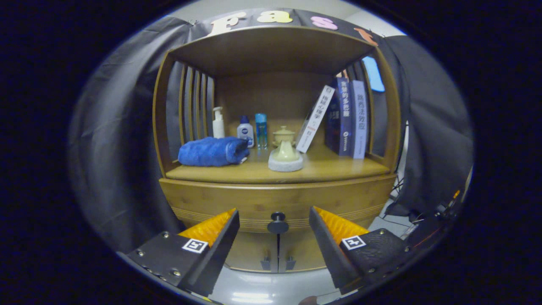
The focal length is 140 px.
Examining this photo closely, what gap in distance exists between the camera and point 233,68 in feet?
1.32

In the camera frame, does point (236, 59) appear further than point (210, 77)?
No

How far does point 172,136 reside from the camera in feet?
1.87

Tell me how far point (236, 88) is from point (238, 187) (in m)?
0.50

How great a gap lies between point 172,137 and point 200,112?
1.035 ft

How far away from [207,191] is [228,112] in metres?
0.44

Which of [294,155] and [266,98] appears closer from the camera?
[294,155]

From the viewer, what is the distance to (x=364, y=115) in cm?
29.7

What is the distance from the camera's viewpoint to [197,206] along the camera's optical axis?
0.24m

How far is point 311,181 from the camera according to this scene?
0.806 feet

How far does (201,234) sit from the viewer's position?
84 millimetres

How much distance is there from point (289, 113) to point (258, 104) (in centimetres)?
13.2

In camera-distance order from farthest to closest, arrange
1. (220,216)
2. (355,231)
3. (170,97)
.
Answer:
(170,97), (220,216), (355,231)

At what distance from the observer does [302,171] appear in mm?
278

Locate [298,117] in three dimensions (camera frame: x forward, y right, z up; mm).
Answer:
(540, 100, 193)

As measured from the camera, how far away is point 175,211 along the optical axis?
244mm

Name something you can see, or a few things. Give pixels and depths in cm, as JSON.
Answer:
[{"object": "pale ceramic lidded pot", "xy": [285, 151], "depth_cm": 28.4}, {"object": "rolled blue towel", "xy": [213, 151], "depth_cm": 29.0}, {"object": "wooden countertop", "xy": [339, 167], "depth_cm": 28.6}, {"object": "dark round knob", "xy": [277, 222], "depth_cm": 20.6}, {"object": "white pump bottle", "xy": [218, 123], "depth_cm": 46.8}]

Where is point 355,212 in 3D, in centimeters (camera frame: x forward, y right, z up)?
(23.7, 17.5, -13.1)
